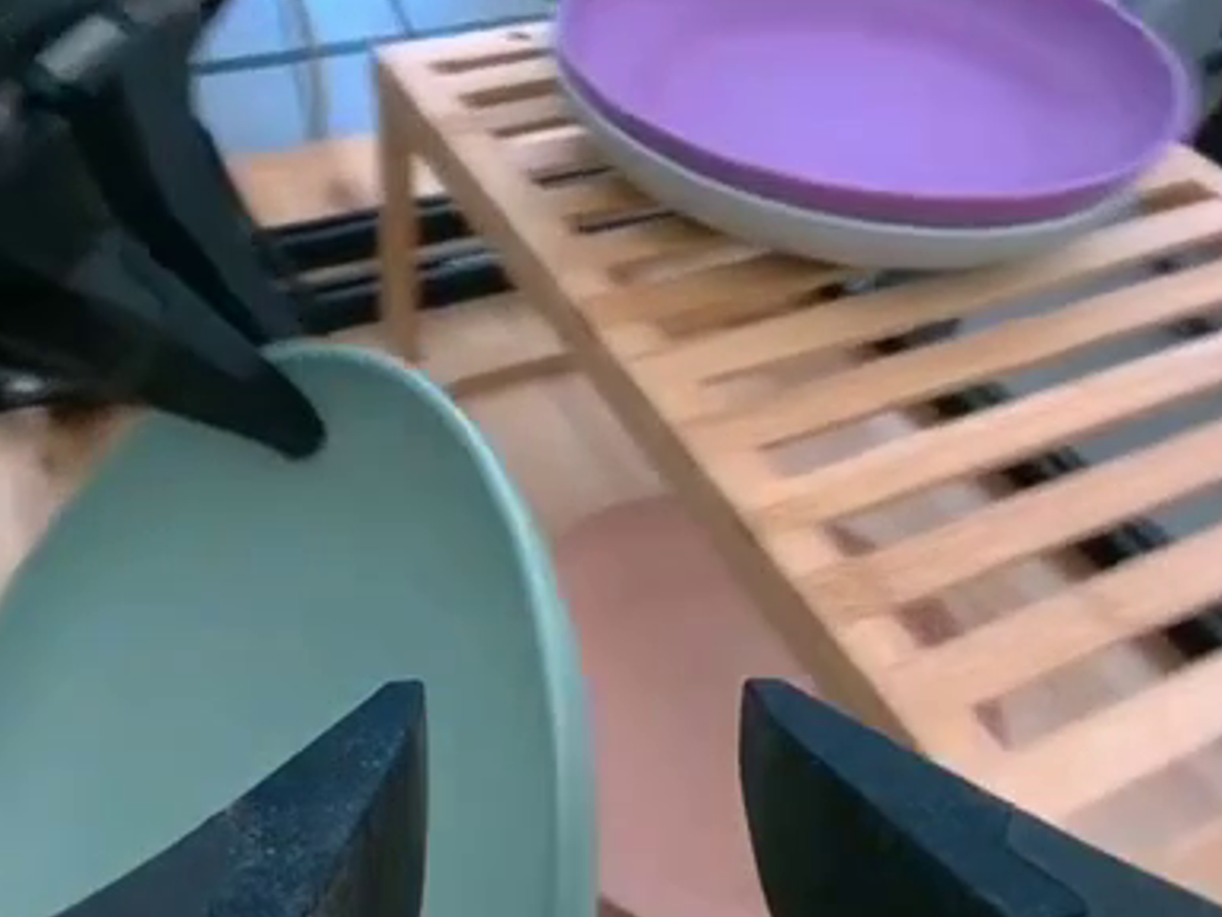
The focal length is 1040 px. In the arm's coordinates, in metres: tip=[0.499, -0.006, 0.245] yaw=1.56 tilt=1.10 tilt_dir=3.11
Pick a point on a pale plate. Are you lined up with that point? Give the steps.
Pale plate: at (854, 234)
Going straight down, the gripper lands at: (578, 828)
Error right in the picture ≈ 0.087 m
Error up in the picture ≈ 0.188 m
Picture right, in the arm's axes = (cos(yaw), sin(yaw)) = (cos(1.56), sin(1.56)) = (0.011, 1.000)
Picture up, in the arm's axes = (-sin(yaw), cos(yaw)) = (-1.000, 0.011)
Move = error right × picture right + error up × picture up = 0.087 × (0.011, 1.000) + 0.188 × (-1.000, 0.011) = (-0.187, 0.089) m
Target = tip + move = (0.499, -0.006) + (-0.187, 0.089) = (0.312, 0.083) m
Distance to move = √((-0.187)² + 0.089²) = 0.207 m
Lined up (within 0.02 m)? 0.207 ≥ 0.02, so no
